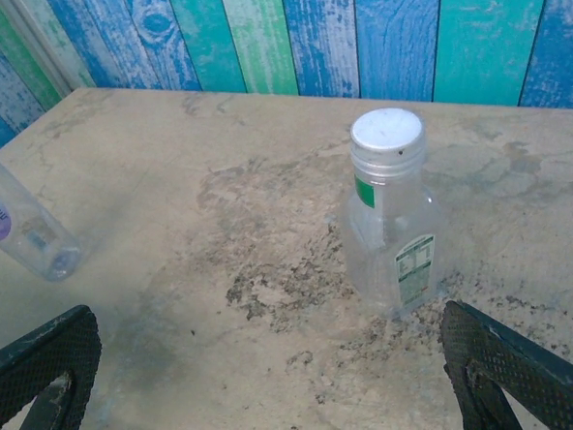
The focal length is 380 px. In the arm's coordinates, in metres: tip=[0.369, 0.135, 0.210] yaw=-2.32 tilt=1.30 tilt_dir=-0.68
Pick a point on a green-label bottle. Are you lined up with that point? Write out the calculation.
Green-label bottle: at (389, 222)
Going straight down, the gripper lands: below the picture
Offset right in the picture ≈ 0.053 m
Offset up in the picture ≈ 0.109 m
Picture right, in the arm's axes = (cos(yaw), sin(yaw)) = (cos(-2.32), sin(-2.32)) = (-0.681, -0.732)
Picture up, in the arm's axes = (-sin(yaw), cos(yaw)) = (0.732, -0.681)
Move = offset right × picture right + offset up × picture up = 0.053 × (-0.681, -0.732) + 0.109 × (0.732, -0.681) = (0.044, -0.113) m
Goal = tip + move = (0.369, 0.135) + (0.044, -0.113) = (0.413, 0.022) m
Distance to move = √(0.044² + (-0.113)²) = 0.121 m
Lined up (within 0.02 m)? 0.121 ≥ 0.02, so no
